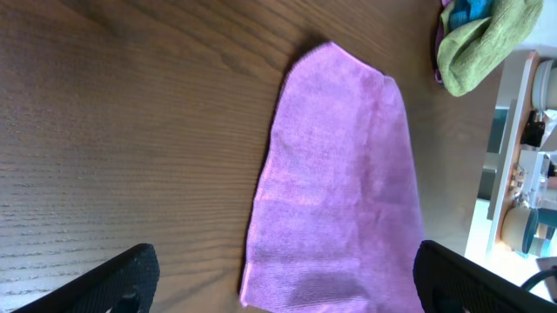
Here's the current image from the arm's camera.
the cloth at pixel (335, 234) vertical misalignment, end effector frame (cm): down by 17.6
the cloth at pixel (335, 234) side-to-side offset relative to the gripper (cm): right by 7.1
